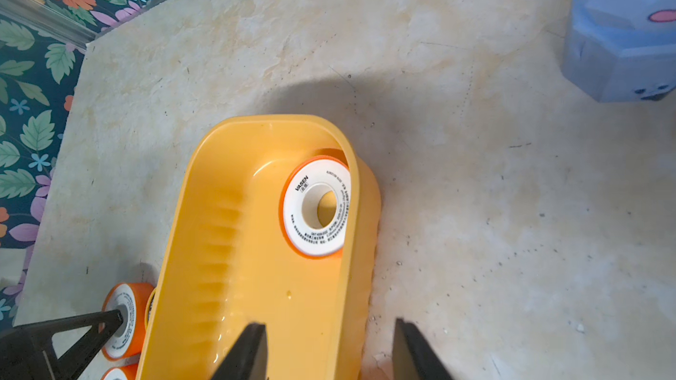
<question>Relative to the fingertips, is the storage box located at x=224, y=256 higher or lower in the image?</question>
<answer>In the image, the storage box located at x=224, y=256 appears higher than the fingertips.</answer>
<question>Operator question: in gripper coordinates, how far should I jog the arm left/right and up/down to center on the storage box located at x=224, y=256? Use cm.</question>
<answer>It's 8.4 cm left and 11.3 cm down in the gripper's frame.</answer>
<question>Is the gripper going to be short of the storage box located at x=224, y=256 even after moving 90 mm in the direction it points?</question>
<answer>yes</answer>
